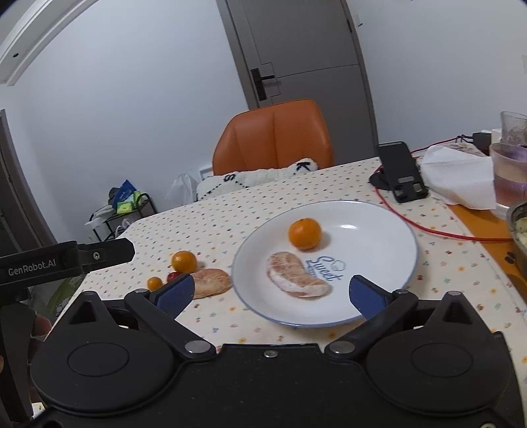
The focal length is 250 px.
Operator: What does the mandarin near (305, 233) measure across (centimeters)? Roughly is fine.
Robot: 4
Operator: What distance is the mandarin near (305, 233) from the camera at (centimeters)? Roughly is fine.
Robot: 30
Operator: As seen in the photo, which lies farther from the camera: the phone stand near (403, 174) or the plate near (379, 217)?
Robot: phone stand
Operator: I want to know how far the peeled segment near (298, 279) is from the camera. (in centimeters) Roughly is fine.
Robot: 25
